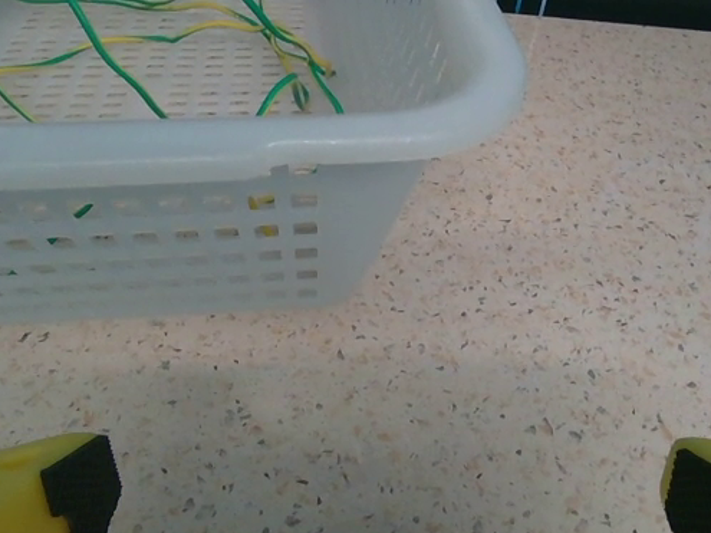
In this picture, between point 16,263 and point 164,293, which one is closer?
point 16,263

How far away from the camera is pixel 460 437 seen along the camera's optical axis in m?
0.180

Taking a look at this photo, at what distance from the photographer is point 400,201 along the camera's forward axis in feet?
0.500

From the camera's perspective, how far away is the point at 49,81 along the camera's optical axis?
0.980 feet

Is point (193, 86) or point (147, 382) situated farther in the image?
point (193, 86)

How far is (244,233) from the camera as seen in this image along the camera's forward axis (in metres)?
0.150

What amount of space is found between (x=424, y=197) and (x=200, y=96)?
13.2 centimetres

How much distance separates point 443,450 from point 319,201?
0.091 m

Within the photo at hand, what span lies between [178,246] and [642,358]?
16.6 centimetres

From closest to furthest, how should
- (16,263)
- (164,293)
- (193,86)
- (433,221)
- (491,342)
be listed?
1. (16,263)
2. (164,293)
3. (491,342)
4. (433,221)
5. (193,86)

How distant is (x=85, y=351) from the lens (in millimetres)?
197

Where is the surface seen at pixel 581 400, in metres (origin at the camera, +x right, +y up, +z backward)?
(0.078, -0.046, -0.189)

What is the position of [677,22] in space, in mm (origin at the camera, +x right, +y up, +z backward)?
(245, 186, -411)

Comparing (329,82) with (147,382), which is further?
(329,82)

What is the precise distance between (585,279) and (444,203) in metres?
0.070

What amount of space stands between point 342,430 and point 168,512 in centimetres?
5.6

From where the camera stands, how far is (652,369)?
19.8 cm

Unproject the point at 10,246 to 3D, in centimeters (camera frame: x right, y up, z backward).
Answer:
(-8.8, 0.5, -14.5)

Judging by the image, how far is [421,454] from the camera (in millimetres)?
175

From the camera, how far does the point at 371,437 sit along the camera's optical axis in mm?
179

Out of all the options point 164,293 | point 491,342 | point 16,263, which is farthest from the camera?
point 491,342

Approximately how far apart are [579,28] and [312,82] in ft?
0.685

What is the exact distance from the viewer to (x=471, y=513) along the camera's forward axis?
16.4 cm
